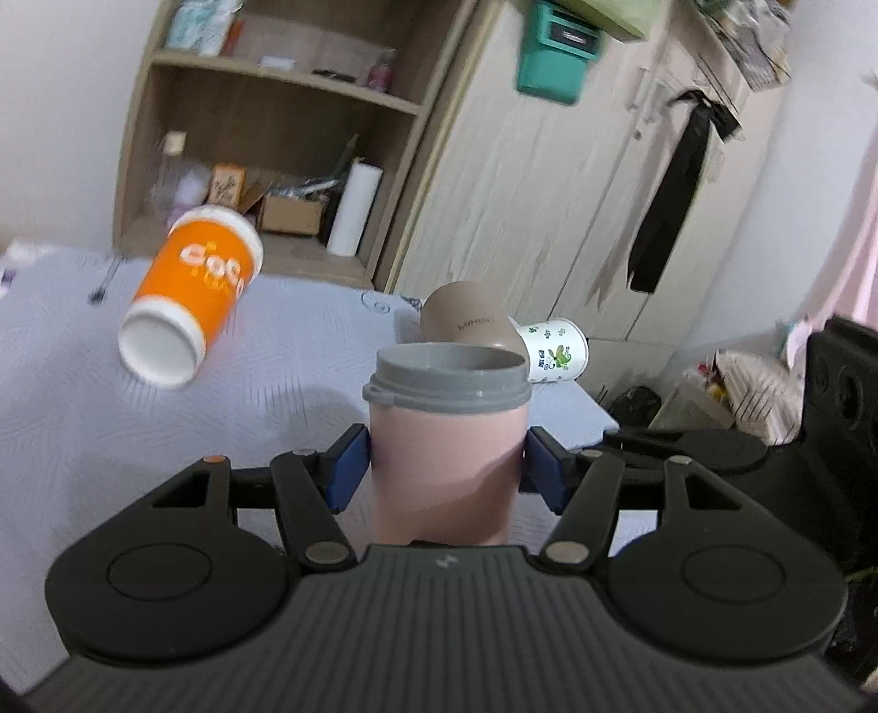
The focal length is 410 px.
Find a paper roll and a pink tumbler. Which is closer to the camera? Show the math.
Paper roll: at (364, 179), depth ≈ 71.3 cm
Pink tumbler: at (446, 407), depth ≈ 11.7 cm
Compare the depths: 11.7 < 71.3
Closer to the camera: pink tumbler
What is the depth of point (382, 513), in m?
0.136
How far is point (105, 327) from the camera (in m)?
0.233
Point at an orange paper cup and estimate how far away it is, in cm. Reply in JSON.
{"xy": [208, 261], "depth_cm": 24.4}
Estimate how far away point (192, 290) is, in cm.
22.1
